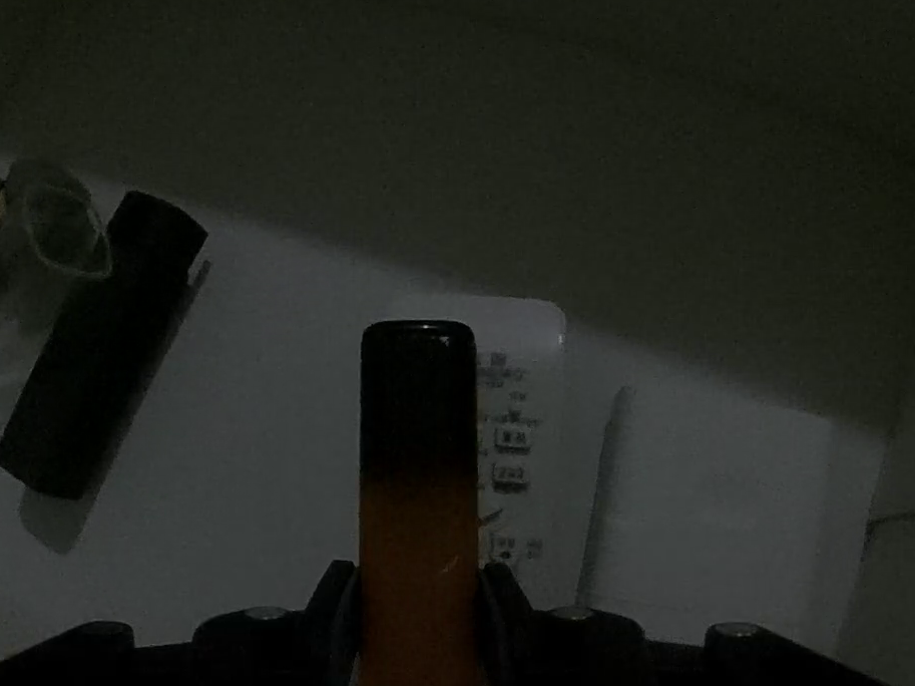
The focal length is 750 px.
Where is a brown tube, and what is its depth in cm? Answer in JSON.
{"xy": [418, 369], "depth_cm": 13.7}
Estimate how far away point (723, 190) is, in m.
0.21
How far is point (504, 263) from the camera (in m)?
0.22
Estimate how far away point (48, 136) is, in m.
0.26
